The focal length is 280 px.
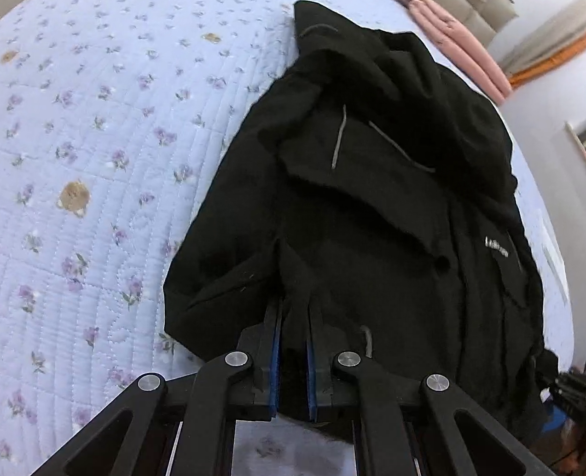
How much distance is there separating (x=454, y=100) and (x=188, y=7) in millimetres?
352

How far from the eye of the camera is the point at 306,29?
269 mm

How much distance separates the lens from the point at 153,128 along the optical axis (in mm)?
182

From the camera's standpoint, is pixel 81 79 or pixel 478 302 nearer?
pixel 81 79

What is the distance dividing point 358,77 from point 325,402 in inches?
10.79

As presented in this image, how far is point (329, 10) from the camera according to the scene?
0.32 meters

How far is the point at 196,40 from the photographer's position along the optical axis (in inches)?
9.40

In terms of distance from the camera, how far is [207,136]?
0.664 ft

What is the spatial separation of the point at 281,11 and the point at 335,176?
386mm

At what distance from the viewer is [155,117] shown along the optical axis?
0.18 m

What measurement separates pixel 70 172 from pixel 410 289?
0.860 ft

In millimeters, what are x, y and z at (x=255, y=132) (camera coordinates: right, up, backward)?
(-25, 70, -179)

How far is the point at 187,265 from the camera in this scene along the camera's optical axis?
0.463 ft

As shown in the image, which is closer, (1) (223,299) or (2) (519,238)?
(1) (223,299)

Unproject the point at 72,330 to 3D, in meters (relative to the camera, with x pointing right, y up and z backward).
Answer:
(-0.120, -0.052, -0.115)

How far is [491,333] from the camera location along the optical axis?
0.25 m

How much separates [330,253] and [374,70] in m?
0.20

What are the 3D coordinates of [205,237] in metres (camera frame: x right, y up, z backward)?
(-0.047, 0.000, -0.148)

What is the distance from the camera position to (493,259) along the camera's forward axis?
30.0 cm

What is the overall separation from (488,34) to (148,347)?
7.872 ft

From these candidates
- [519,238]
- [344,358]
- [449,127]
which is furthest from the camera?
[519,238]

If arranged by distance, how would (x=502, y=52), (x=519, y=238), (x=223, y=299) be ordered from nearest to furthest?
(x=223, y=299), (x=519, y=238), (x=502, y=52)

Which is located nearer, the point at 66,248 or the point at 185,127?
the point at 66,248
